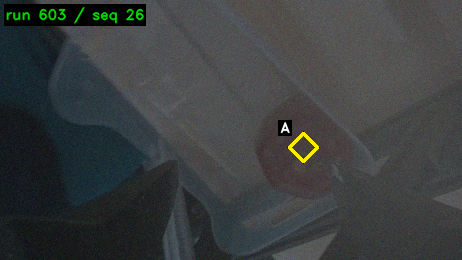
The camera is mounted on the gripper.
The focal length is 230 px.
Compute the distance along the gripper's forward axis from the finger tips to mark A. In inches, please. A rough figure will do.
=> Approx. 1 in.
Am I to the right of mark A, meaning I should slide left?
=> Nope.
